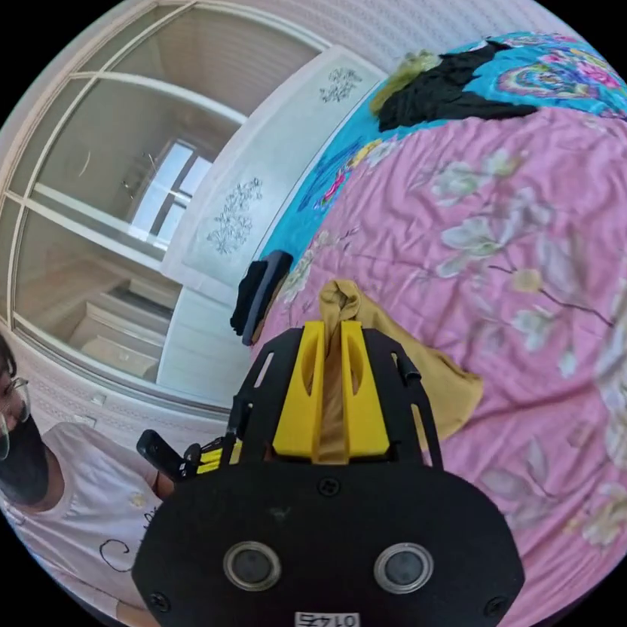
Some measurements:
what is the distance from camera to the spot at (174, 366) minus the distance to the spot at (267, 219)
Measure in centimeters. No need to be exact.

26 centimeters

which is nearer, the spot at (393, 432) or the spot at (151, 389)

the spot at (393, 432)

What is the distance between the camera and the spot at (399, 209) in centimeters? No need to be exact.

38 centimeters

What's the camera depth reading for the spot at (419, 321) in centimeters? No need to be exact.

27 centimeters

Does the gap between the lens and the spot at (466, 150) exceed 10 centimeters? Reply YES or NO.

YES

If you stretched a string from the spot at (267, 219) straight to the spot at (419, 321), how long would it be in centimeters? No need to be exact.

114 centimeters

Straight-line distance, the spot at (174, 366) to the spot at (151, 389) in centimeters? No need to be exact.

33 centimeters

